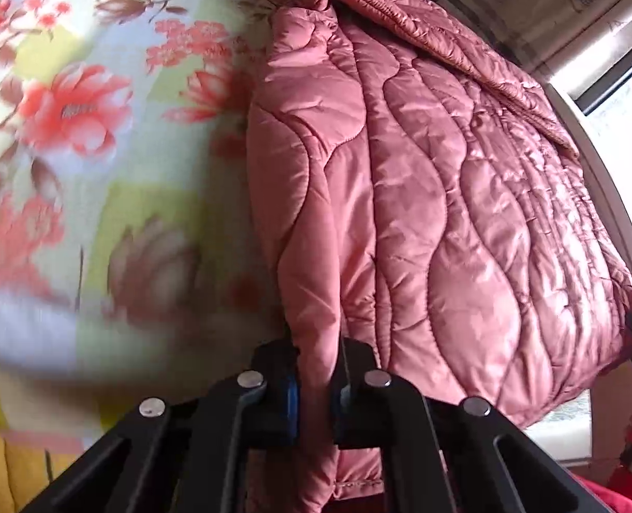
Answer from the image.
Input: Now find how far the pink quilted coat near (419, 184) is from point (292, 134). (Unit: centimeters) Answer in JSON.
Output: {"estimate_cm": 7.5}
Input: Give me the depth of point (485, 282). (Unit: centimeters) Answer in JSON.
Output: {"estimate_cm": 15.2}
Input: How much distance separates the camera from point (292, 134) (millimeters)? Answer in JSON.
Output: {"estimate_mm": 120}
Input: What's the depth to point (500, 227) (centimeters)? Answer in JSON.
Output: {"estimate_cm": 17.8}
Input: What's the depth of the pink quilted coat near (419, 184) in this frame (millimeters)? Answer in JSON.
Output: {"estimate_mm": 159}
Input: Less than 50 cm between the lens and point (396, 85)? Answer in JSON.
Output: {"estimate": true}
